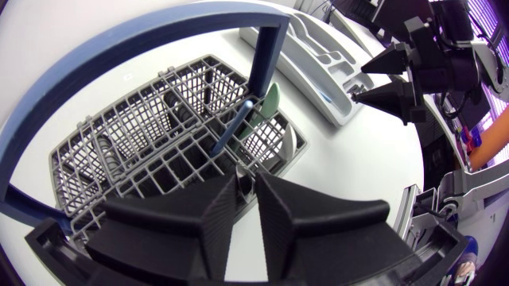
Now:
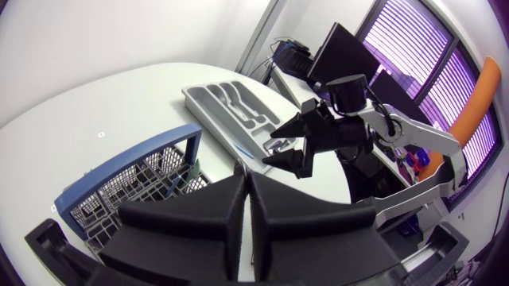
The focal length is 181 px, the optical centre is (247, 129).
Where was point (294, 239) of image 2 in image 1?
on the gripper
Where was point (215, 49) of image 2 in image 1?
out of view
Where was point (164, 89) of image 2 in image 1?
hidden
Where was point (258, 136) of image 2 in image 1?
[335, 75]
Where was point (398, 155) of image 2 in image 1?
[456, 127]
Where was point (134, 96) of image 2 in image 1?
hidden
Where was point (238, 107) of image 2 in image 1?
[305, 42]
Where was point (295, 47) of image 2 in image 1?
out of view
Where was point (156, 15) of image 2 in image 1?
out of view
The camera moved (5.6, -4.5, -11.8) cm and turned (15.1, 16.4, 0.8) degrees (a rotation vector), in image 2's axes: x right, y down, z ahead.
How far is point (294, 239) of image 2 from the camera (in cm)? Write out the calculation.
Match in image 1: it moves with the camera, so can't triangulate
Depth by eye ≈ 3.7 cm
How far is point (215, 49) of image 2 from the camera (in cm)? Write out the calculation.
Match in image 1: out of view, so can't triangulate
Depth by eye ≈ 100.5 cm
